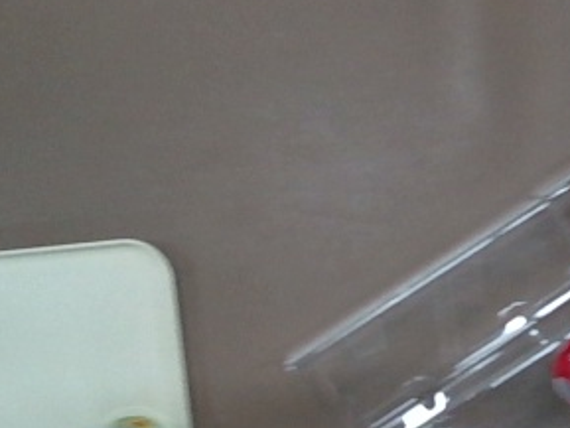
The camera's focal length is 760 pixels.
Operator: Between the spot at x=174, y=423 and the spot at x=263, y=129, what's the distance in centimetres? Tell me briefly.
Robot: That's roughly 23.7 centimetres.
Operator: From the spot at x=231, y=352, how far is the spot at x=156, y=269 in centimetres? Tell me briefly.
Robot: It's about 8.5 centimetres.
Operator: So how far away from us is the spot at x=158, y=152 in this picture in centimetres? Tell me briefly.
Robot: Around 61.3 centimetres.
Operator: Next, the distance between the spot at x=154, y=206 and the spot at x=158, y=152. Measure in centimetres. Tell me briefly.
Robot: Around 4.1 centimetres, point to point.
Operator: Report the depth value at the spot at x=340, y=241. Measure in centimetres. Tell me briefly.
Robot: The depth is 59.3 centimetres.
